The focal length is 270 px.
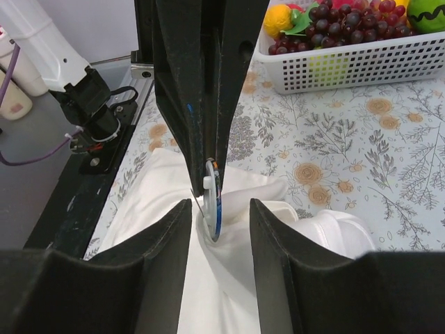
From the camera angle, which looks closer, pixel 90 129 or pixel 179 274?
pixel 179 274

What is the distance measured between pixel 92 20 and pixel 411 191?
80.3cm

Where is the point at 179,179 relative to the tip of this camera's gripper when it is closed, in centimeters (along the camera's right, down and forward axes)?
(-7.0, -0.3, 30.2)

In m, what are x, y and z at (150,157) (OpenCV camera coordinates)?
(-0.130, -0.023, 0.498)

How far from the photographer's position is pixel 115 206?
45.7 centimetres

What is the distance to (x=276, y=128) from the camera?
479 mm

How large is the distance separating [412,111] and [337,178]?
0.584 ft

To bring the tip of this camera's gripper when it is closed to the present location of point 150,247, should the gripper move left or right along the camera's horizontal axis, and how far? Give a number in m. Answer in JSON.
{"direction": "left", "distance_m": 0.020}

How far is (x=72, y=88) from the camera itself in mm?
441

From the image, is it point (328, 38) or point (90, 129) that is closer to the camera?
point (328, 38)

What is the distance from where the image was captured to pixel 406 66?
17.02 inches

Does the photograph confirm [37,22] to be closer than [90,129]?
Yes

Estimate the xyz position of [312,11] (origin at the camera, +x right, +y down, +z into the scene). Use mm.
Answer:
(154, -270, 461)

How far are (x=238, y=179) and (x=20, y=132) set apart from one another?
0.595m

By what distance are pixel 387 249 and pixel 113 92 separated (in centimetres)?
52.8

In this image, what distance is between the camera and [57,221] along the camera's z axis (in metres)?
0.468

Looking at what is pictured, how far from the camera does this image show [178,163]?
1.548ft

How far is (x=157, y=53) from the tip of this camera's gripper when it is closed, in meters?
0.094

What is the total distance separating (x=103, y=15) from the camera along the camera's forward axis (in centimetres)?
69.4

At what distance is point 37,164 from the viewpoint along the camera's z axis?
1.892ft

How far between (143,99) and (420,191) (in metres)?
0.555

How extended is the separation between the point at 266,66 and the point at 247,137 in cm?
12.2

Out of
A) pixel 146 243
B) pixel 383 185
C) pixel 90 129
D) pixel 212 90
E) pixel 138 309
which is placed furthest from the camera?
pixel 90 129

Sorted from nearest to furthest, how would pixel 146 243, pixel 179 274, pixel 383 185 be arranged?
pixel 146 243 → pixel 179 274 → pixel 383 185

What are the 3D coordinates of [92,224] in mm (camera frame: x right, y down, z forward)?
(-215, 91, 447)

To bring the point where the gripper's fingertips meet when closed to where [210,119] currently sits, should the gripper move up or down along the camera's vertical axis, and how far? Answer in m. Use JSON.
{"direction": "up", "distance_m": 0.046}

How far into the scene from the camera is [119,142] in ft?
1.796
